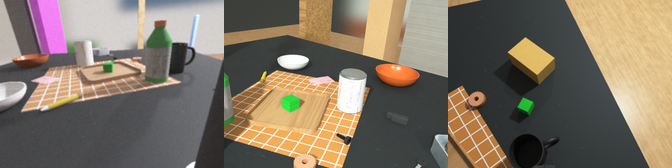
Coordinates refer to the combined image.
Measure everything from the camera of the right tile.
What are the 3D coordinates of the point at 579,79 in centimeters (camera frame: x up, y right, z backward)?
(1.4, 5.6, -52.6)

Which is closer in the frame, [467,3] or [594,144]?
[594,144]

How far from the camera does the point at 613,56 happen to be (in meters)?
1.600

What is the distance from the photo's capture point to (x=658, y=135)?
4.270 feet

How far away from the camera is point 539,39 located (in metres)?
0.588

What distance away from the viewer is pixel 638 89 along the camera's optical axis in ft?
4.788

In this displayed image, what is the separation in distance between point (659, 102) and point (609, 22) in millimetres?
885

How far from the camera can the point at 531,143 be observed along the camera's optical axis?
1.451 ft

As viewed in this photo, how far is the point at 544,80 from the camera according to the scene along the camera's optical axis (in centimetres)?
52.3

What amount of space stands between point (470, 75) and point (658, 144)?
1292 mm

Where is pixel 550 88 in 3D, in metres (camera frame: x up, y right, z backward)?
(-0.011, -0.027, -0.513)

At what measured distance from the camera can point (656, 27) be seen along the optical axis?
175.1 cm

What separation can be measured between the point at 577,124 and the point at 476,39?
1.361 ft

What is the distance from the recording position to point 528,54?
49.4 cm

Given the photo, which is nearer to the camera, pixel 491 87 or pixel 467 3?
pixel 491 87

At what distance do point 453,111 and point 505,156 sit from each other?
0.188m
